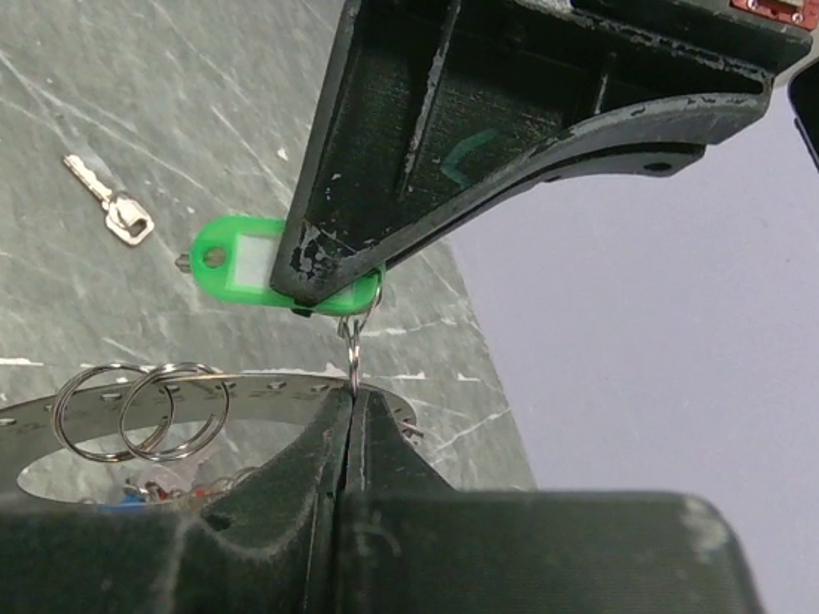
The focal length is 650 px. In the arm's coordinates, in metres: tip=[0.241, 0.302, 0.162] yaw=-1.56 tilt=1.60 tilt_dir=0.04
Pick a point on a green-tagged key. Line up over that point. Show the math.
Green-tagged key: at (229, 259)
Spot straight below the gripper: (8, 567)
Gap right in the image ~ -0.033 m, after correcting for the viewing angle (in raw pixels, the point is right of the landing spot)
Gap up in the image ~ 0.033 m
Image right, in the arm's axes = (cos(yaw), sin(yaw)) = (cos(-1.56), sin(-1.56)) = (0.011, -1.000)
Image up, in the arm's axes = (-sin(yaw), cos(yaw)) = (1.000, 0.011)
Move = gap right * image right + gap up * image up = -0.033 * (0.011, -1.000) + 0.033 * (1.000, 0.011) = (0.033, 0.033) m
Target = tip + move = (0.241, 0.302) + (0.033, 0.033) = (0.274, 0.335) m
Distance to move = sqrt(0.033**2 + 0.033**2) = 0.047 m
Already lined up (within 0.02 m)? 0.047 >= 0.02, so no
